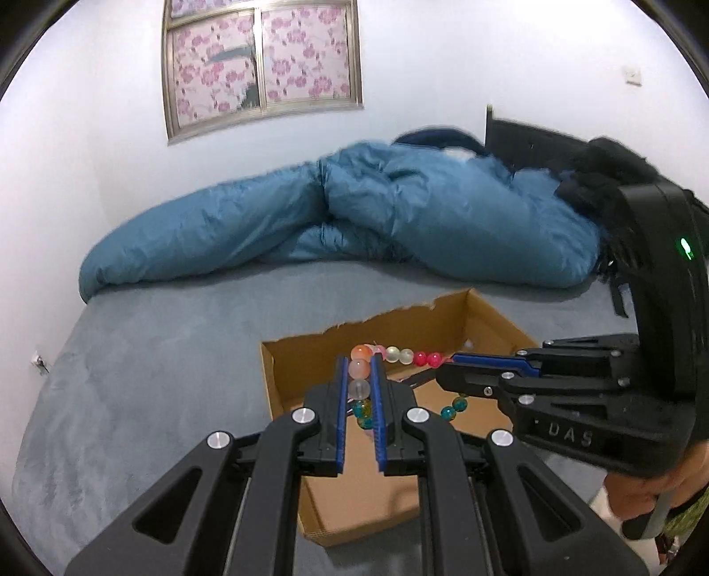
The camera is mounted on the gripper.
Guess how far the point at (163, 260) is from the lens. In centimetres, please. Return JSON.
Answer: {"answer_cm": 57.4}
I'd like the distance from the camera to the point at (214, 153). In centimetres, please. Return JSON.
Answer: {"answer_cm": 144.9}
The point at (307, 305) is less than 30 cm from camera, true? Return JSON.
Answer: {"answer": false}
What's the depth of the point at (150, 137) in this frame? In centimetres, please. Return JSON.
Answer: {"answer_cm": 120.5}
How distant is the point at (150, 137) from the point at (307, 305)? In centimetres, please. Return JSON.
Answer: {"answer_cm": 181.6}
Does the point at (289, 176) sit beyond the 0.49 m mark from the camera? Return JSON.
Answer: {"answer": true}
